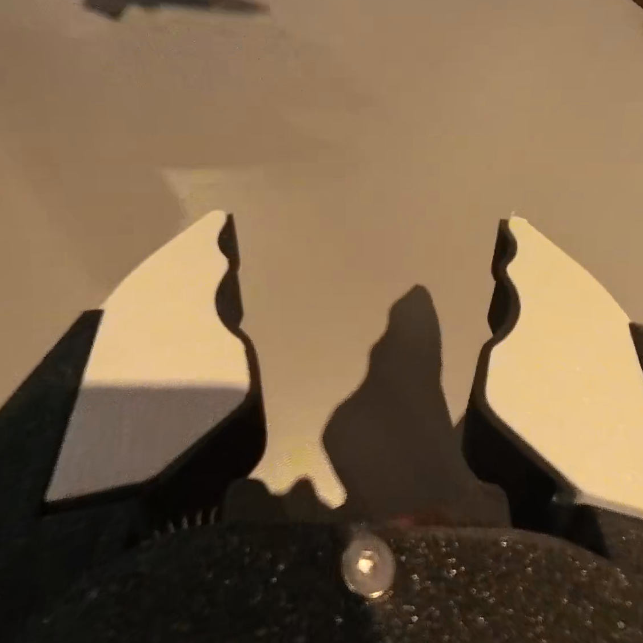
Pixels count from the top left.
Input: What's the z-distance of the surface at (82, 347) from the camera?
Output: about 8.5 cm
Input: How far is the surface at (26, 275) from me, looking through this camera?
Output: about 17.9 cm
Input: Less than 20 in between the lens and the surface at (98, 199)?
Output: yep
